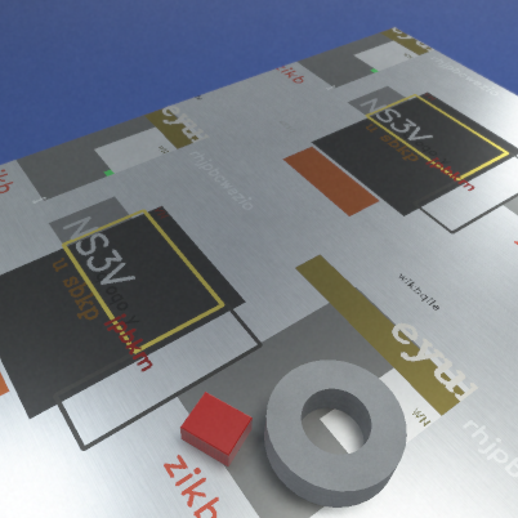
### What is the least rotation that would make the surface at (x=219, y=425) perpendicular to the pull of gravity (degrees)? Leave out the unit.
0

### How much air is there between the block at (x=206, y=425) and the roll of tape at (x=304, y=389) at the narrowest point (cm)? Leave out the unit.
0.6

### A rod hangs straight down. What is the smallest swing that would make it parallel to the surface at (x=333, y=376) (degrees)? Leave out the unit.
90

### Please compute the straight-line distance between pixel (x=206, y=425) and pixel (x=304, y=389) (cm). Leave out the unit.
4.9

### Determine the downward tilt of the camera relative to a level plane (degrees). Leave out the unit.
48

